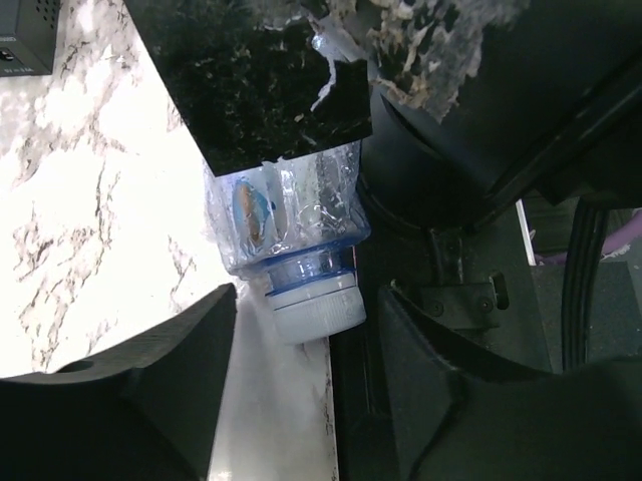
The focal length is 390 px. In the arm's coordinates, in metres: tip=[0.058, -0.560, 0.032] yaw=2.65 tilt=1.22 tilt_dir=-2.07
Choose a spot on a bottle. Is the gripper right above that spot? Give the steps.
Bottle: pixel (291, 215)
Going straight down, the gripper lands at: (306, 295)
Offset right in the image ≈ -0.004 m
Offset up in the image ≈ 0.020 m
Image right, in the arm's axes = (cos(yaw), sin(yaw)) = (cos(2.65), sin(2.65)) = (-0.882, 0.472)
Image up, in the arm's axes = (-sin(yaw), cos(yaw)) = (-0.472, -0.882)
Move = offset right × image right + offset up × image up = -0.004 × (-0.882, 0.472) + 0.020 × (-0.472, -0.882) = (-0.006, -0.020) m
Target = tip + move = (0.058, -0.560) + (-0.006, -0.020) = (0.052, -0.580) m
Length of the move = √((-0.006)² + (-0.020)²) = 0.021 m
Lined up (within 0.02 m)? 0.021 ≥ 0.02, so no
